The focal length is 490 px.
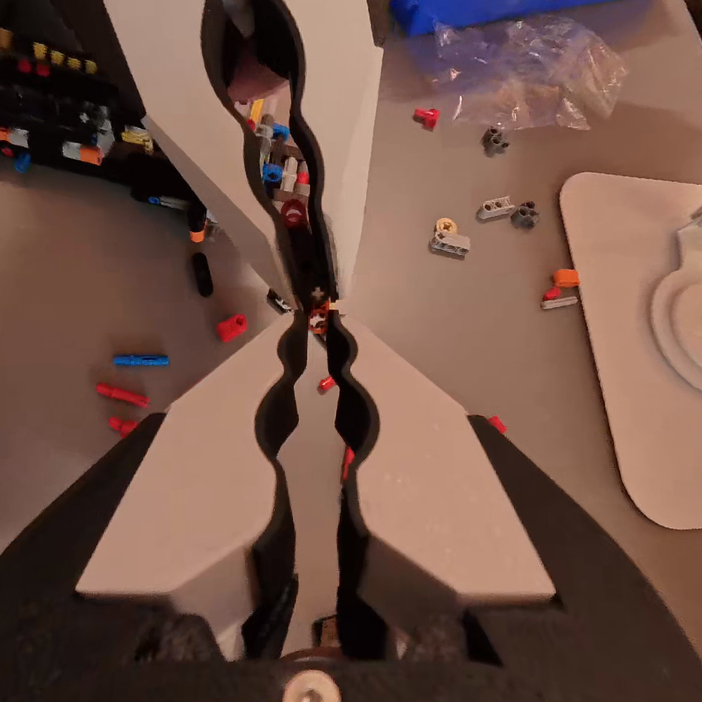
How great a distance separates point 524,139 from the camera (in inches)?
13.50

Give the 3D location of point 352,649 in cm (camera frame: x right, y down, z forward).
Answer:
(0.0, 13.0, 20.7)

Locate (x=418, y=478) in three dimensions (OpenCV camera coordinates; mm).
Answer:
(11, 21, 81)

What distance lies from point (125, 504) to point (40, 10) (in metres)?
0.320

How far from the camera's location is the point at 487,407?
26.7cm

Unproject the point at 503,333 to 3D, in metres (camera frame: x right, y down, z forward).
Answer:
(0.086, -0.009, 0.286)

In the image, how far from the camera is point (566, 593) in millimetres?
65

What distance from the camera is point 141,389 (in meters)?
0.220

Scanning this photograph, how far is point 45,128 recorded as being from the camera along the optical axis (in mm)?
220

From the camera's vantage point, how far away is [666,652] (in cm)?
5.9

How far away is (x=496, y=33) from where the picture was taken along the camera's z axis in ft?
1.198

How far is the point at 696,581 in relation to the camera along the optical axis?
0.267 m

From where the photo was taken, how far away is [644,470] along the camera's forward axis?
0.277 metres
